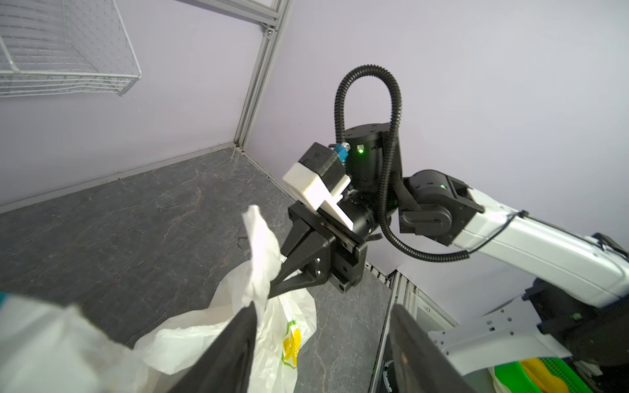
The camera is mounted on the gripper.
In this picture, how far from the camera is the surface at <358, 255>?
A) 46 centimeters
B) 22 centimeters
B

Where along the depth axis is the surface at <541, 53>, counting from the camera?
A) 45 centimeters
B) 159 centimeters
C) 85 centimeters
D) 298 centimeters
A

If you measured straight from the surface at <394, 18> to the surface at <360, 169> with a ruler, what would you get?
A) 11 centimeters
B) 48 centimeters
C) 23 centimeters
B

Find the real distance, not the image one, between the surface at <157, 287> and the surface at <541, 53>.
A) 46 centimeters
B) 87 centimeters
B

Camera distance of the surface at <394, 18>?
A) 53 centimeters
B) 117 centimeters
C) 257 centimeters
A

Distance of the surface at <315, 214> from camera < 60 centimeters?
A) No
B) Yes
B

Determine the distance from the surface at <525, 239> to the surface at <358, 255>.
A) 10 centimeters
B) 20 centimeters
B

